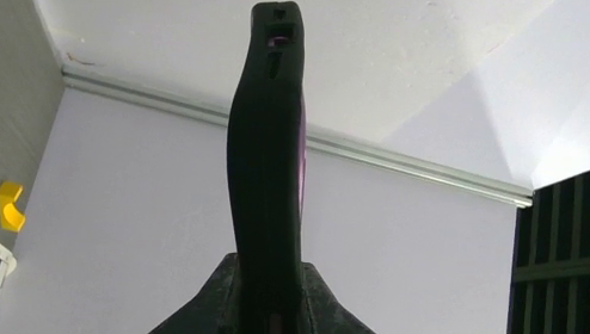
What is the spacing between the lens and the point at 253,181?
0.105 meters

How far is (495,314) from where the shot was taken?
3.317ft

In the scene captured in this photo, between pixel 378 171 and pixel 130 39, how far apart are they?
526 millimetres

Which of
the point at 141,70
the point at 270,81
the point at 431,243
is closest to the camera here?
the point at 270,81

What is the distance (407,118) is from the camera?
2.909ft

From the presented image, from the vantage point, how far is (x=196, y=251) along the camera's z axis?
35.79 inches

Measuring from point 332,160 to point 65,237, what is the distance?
1.679 feet

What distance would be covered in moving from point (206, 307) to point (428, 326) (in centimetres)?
95.6

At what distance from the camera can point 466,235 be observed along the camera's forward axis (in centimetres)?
104.4

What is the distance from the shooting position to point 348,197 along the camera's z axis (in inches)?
39.58

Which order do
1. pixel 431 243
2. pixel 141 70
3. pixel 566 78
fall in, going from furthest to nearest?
pixel 431 243 > pixel 141 70 > pixel 566 78

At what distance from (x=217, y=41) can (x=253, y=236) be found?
67.5cm

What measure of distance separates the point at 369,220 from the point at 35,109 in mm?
617

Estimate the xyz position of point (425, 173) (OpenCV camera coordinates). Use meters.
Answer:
(0.261, 0.015, 1.043)

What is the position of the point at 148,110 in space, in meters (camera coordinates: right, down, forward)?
(-0.274, -0.105, 0.959)

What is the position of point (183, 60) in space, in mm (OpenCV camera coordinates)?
(-176, -166, 814)

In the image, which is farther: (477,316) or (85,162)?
(477,316)

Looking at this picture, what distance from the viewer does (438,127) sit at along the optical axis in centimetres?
90.0

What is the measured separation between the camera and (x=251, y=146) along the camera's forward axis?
0.339 ft

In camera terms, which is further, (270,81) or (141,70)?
(141,70)

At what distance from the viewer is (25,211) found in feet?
2.817

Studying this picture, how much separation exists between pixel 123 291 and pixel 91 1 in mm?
467

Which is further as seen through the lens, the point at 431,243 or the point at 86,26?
the point at 431,243
